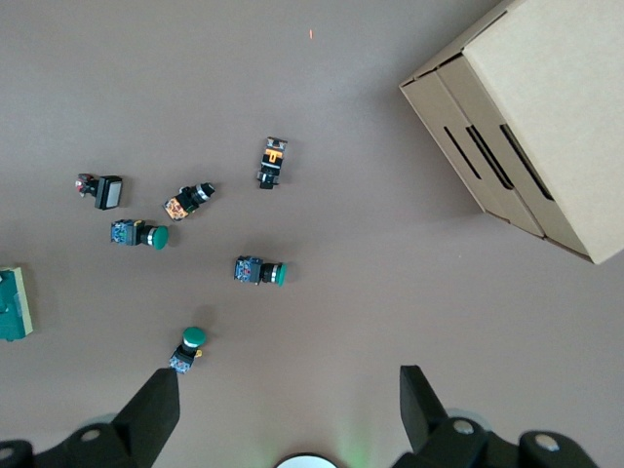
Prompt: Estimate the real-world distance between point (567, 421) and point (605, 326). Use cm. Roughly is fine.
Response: 20 centimeters

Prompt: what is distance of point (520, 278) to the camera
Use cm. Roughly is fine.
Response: 63 centimeters

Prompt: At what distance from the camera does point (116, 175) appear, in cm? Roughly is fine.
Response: 59 centimeters

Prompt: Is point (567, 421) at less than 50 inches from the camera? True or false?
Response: true

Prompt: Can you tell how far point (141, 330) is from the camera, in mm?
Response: 656 millimeters

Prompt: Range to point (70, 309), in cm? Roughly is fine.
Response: 65 centimeters

